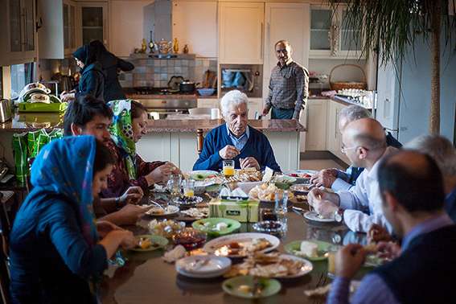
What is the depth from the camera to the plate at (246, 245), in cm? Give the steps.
Edges: (203, 248), (280, 241)
True span across the view ≈ 31.4 cm
Span in the image = √((280 - 203)² + (248 - 241)²) = 77 px
Focal length ≈ 620 px
Distance from the camera = focal length × true span / span in the image = 620 × 31.4 / 77 = 252.8 cm
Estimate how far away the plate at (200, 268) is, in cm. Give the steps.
Edges: (175, 266), (230, 266)
True span across the view ≈ 19.6 cm
Span in the image = 230 - 175 = 55 px
Distance from the camera = focal length × true span / span in the image = 620 × 19.6 / 55 = 220.9 cm
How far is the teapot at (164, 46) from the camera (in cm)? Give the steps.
Edges: (155, 45), (172, 45)
True span across the view ≈ 22.5 cm
Span in the image = 172 - 155 = 17 px
Distance from the camera = focal length × true span / span in the image = 620 × 22.5 / 17 = 820.6 cm
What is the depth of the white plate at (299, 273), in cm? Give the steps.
Edges: (277, 278), (313, 264)
True span across the view ≈ 13.6 cm
Span in the image = √((313 - 277)² + (278 - 264)²) = 39 px
Distance from the camera = focal length × true span / span in the image = 620 × 13.6 / 39 = 216.2 cm
